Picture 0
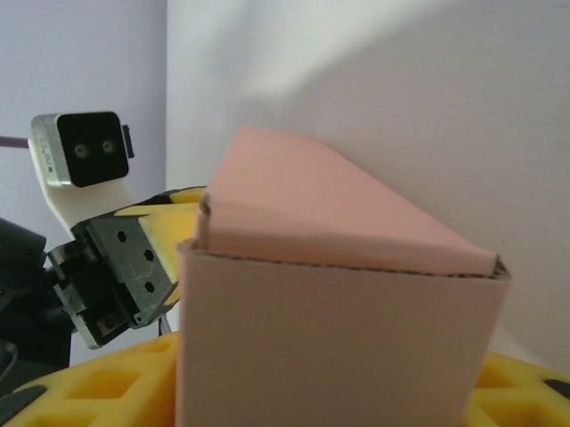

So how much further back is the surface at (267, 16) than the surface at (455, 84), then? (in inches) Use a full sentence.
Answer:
The surface at (267, 16) is farther from the camera than the surface at (455, 84) by 4.6 inches.
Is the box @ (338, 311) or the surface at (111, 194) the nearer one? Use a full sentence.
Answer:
Of the box @ (338, 311) and the surface at (111, 194), the shallower in depth is the box @ (338, 311).
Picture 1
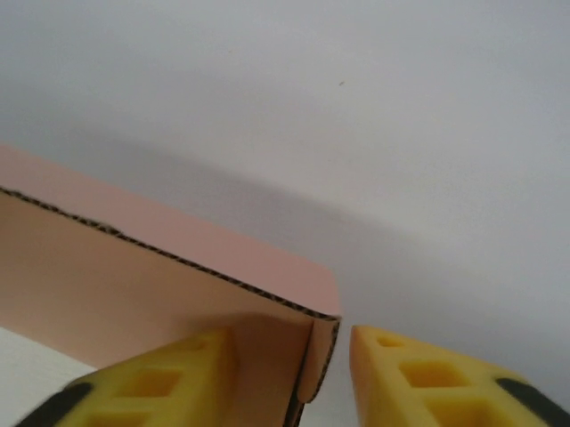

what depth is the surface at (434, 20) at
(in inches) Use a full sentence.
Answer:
Along the camera's viewing axis, the surface at (434, 20) is 12.6 inches out.
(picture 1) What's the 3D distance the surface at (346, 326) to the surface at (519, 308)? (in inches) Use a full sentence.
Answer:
The vector from the surface at (346, 326) to the surface at (519, 308) has a length of 4.3 inches.
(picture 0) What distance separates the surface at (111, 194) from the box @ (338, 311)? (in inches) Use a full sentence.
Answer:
The direct distance between the surface at (111, 194) and the box @ (338, 311) works out to 7.9 inches.
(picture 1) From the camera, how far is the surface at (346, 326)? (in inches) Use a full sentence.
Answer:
Seen from the camera, the surface at (346, 326) lies at a depth of 7.8 inches.
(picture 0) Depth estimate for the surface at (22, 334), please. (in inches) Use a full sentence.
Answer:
The estimated depth of the surface at (22, 334) from the camera is 8.0 inches.
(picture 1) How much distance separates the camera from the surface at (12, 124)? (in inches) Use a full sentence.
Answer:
In camera coordinates, the surface at (12, 124) has a depth of 9.3 inches.
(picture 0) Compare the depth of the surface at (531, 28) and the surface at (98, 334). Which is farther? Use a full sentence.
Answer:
Comparing the surface at (98, 334) and the surface at (531, 28), the more distant object is the surface at (98, 334).
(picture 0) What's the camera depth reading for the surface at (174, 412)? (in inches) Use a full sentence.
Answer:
The photo places the surface at (174, 412) at a depth of 2.7 inches.
